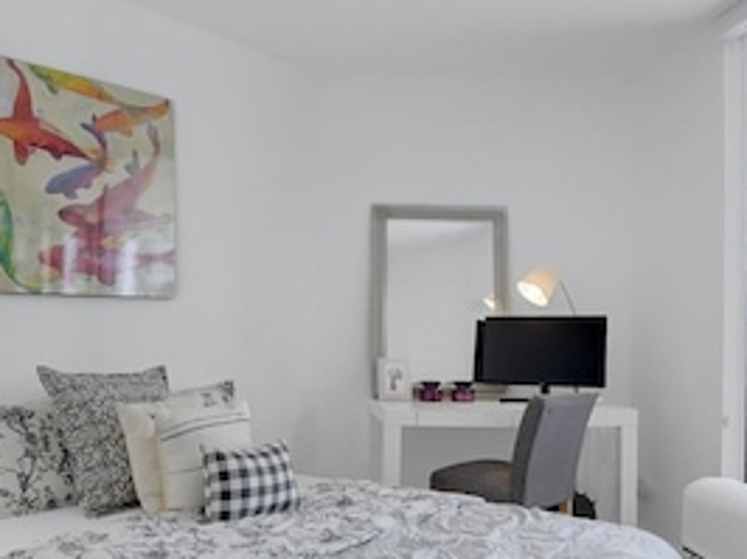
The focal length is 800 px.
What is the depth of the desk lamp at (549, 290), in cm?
430.1
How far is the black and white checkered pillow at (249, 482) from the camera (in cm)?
262.3
